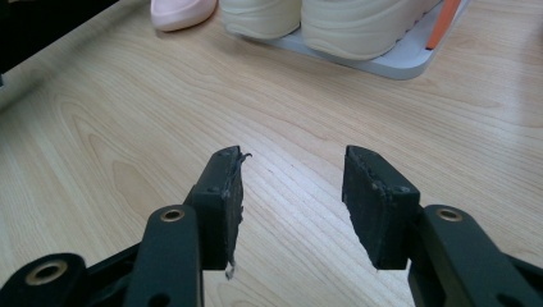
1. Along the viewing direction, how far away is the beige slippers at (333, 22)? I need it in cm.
21.9 centimetres
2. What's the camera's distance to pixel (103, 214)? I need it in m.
0.228 metres
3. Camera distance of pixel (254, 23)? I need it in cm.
27.0 centimetres
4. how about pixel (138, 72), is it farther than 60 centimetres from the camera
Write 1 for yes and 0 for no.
0
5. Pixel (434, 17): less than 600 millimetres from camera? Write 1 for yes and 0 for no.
1
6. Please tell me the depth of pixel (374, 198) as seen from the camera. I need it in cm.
7.7 centimetres
